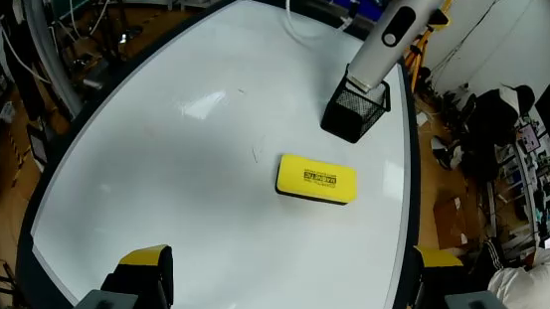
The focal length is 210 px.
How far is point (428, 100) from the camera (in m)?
2.03
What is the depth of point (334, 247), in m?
0.26
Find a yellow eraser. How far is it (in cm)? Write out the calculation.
Location: (306, 179)
Edges: (279, 172), (356, 188)
Apparent size = √((356 − 279)² + (188 − 172)²) = 79 px
Actual size ≈ 10.8 cm
Depth = focal length × actual size ÷ apparent size = 210 × 10.8 ÷ 79 = 28.7 cm
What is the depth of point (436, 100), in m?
2.07
